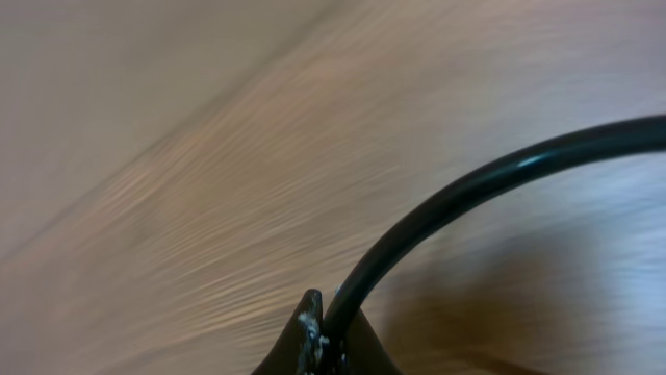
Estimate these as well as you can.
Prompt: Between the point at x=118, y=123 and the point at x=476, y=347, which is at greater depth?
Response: the point at x=118, y=123

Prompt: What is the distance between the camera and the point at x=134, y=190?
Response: about 30.5 centimeters

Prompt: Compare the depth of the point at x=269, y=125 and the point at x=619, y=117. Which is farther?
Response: the point at x=269, y=125

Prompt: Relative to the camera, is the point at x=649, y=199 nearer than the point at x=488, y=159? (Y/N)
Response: Y

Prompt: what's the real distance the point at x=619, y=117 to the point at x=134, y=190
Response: about 34.1 centimeters

